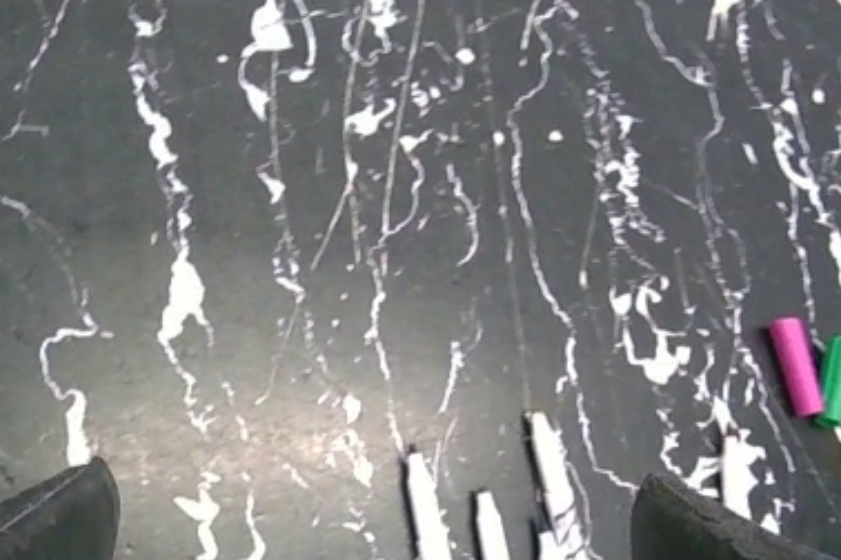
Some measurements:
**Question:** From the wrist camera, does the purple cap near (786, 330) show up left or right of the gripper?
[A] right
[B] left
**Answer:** A

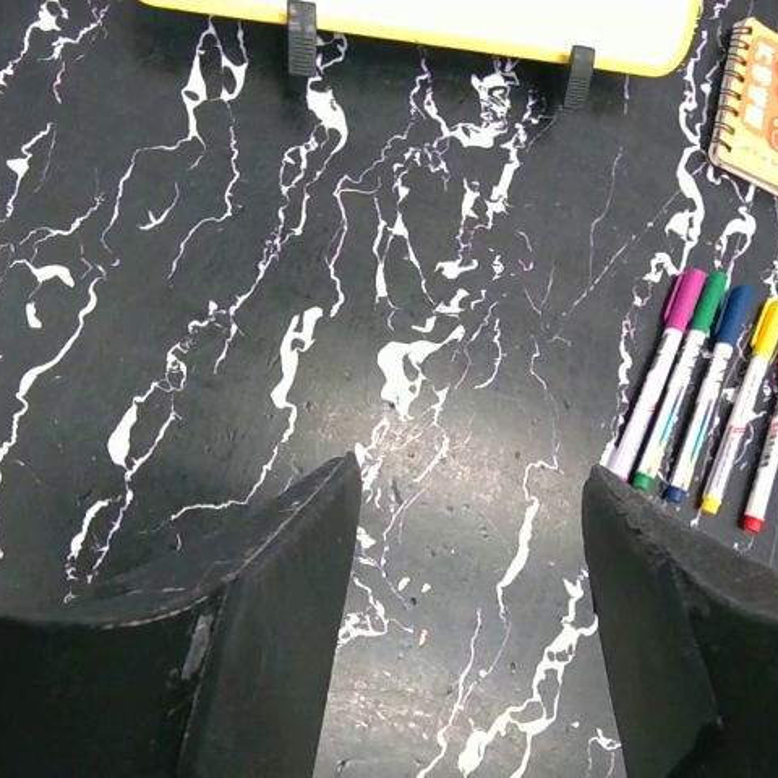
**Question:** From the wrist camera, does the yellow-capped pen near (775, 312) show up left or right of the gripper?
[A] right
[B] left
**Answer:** A

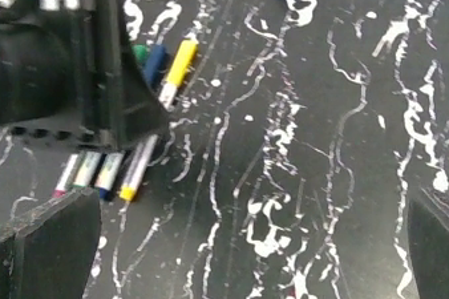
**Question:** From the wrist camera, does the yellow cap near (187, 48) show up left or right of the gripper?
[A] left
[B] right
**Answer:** A

